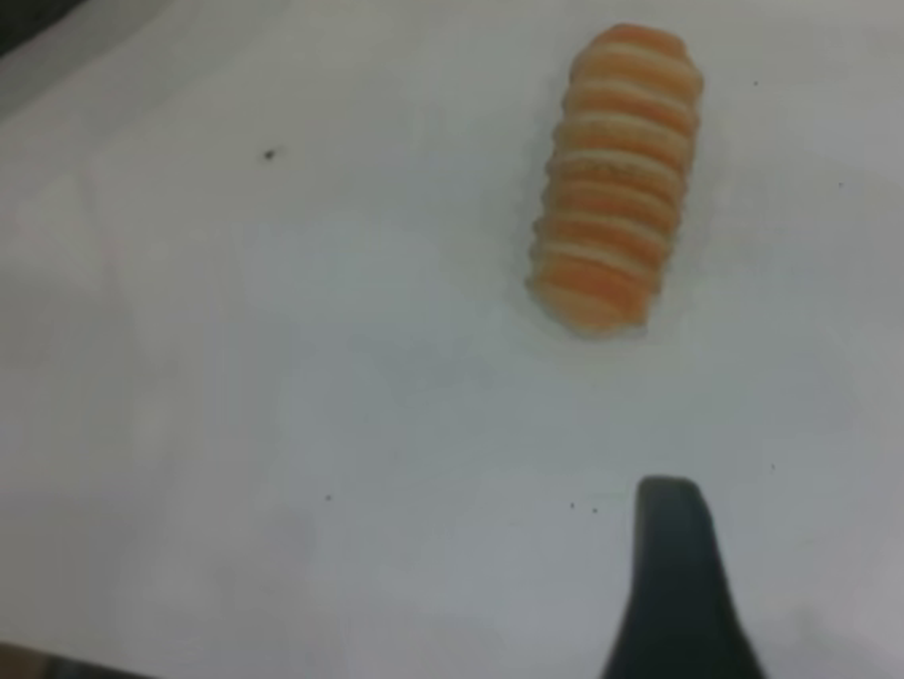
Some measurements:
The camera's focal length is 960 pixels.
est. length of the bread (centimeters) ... 15
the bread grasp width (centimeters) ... 6
